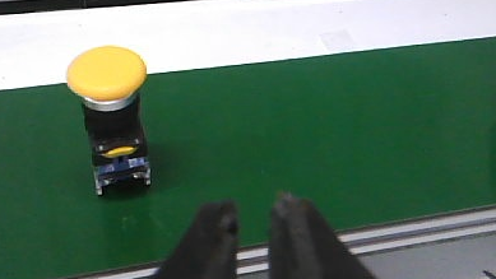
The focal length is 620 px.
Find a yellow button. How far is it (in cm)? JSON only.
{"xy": [105, 74], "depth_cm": 30.0}
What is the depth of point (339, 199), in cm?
34.4
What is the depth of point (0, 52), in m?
0.539
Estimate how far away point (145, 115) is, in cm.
38.9
